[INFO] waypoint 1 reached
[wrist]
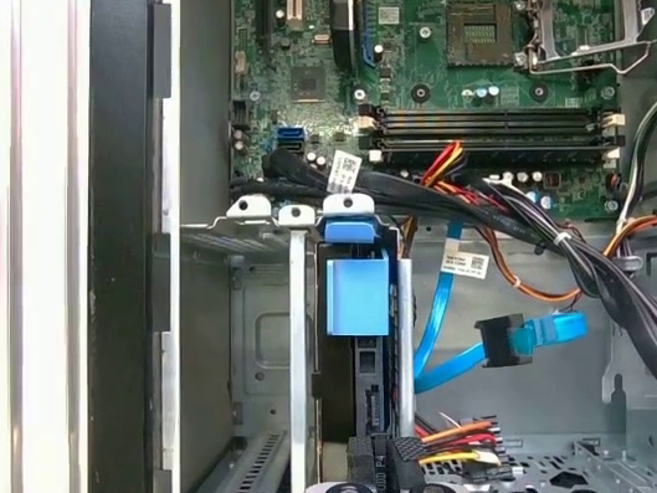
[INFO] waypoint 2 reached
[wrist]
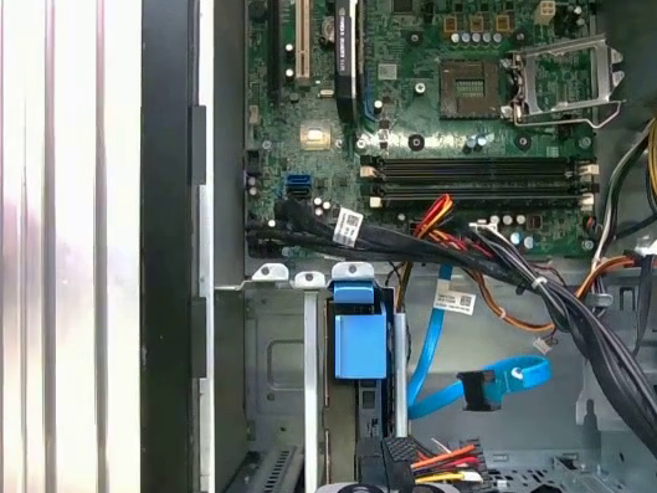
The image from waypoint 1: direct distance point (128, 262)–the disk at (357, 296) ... 74 millimeters
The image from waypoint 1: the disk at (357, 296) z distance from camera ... 169 millimeters
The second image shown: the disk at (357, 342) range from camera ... 202 millimeters
